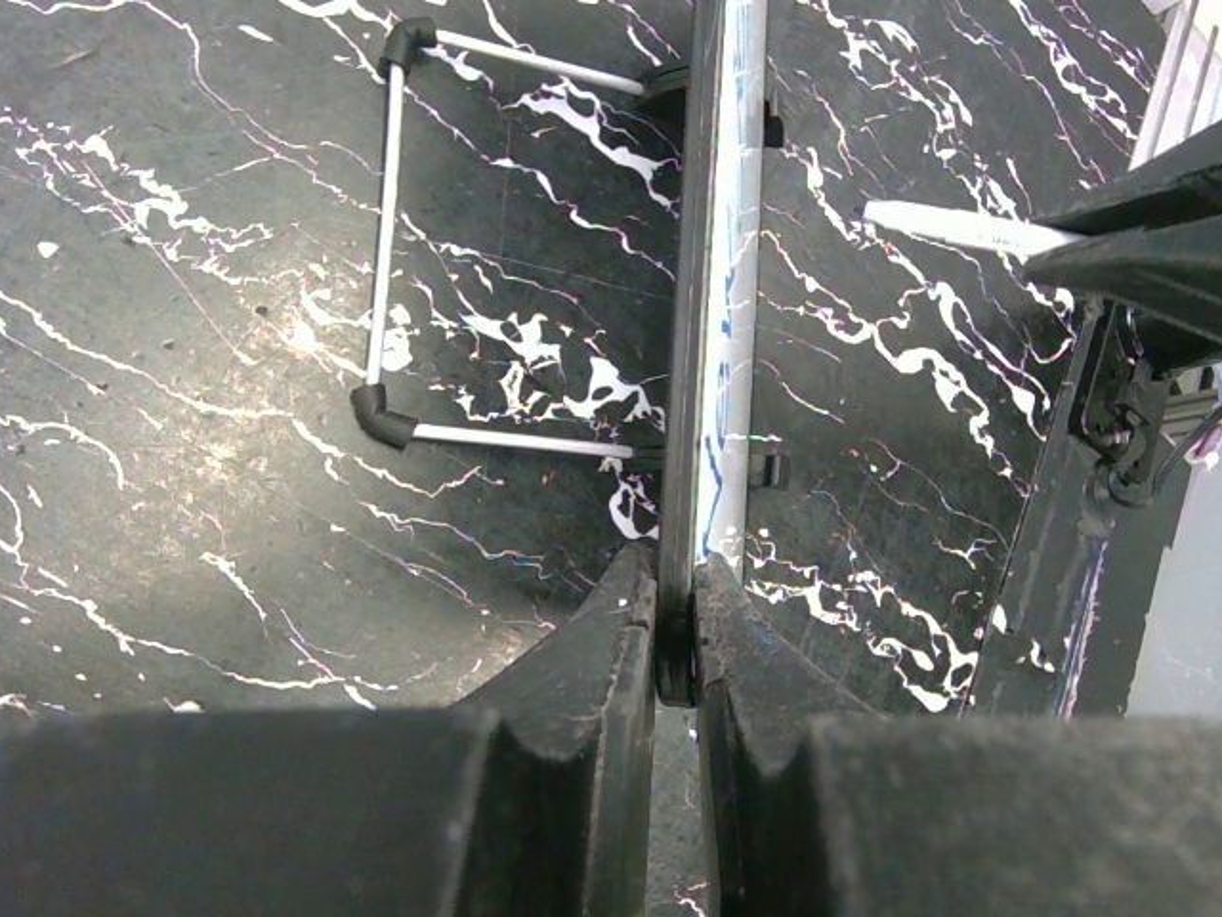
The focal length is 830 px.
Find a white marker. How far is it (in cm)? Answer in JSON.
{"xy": [963, 230], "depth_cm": 26.9}
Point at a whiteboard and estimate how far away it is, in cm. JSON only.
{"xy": [726, 249], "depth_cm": 14.7}
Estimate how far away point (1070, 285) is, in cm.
27.5
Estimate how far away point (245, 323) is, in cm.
27.0
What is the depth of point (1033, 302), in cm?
47.9
